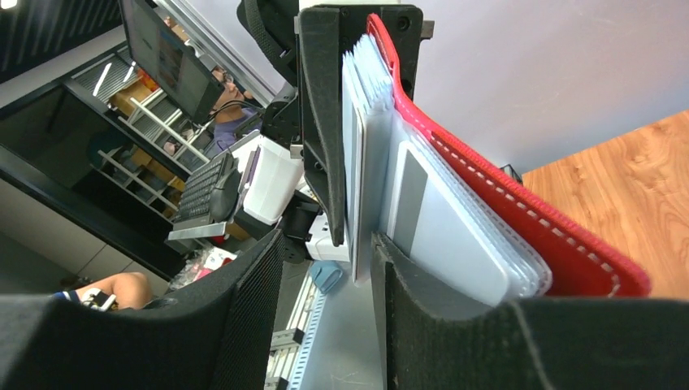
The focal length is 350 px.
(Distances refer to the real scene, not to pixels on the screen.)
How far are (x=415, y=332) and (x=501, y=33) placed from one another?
0.60 metres

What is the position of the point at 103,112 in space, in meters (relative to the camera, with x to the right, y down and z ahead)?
(-2.651, -0.897, 3.862)

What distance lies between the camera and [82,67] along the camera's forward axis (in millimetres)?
3902

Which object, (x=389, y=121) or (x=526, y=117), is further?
(x=526, y=117)

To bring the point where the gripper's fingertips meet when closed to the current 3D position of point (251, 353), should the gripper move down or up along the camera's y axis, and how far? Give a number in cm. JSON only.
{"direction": "down", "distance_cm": 2.8}

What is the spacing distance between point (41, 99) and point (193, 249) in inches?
90.32

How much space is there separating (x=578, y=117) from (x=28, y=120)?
15.797ft

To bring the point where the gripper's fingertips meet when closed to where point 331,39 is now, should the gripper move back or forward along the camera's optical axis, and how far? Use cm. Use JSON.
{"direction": "forward", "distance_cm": 3.0}

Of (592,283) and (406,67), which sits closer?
(592,283)

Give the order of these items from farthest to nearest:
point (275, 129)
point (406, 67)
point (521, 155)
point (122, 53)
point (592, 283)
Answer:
point (122, 53)
point (521, 155)
point (275, 129)
point (406, 67)
point (592, 283)

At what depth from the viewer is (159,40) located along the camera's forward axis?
0.56 m

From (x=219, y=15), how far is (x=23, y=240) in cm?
424.6

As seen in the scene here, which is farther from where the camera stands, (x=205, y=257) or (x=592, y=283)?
(x=205, y=257)

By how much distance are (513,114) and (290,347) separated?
0.68 meters

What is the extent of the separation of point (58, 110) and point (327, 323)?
461.3 centimetres

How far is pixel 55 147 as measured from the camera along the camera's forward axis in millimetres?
3726

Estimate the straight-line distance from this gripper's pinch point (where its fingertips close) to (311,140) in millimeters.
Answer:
81

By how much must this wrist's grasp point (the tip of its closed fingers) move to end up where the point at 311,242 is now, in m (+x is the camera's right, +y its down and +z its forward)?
(-0.037, 0.051, 0.352)

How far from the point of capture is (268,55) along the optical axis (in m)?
0.29

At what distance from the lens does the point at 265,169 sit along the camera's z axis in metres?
0.41

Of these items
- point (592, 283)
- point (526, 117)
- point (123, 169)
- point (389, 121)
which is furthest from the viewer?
point (123, 169)

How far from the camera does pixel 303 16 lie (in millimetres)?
177

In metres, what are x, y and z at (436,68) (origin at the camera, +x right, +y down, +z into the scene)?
(0.167, -0.217, 0.608)

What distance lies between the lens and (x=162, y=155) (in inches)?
160.67

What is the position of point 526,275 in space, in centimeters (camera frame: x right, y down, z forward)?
(3.9, 1.7, 7.3)

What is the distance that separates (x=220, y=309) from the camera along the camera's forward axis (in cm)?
7.8

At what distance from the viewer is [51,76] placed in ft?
11.77
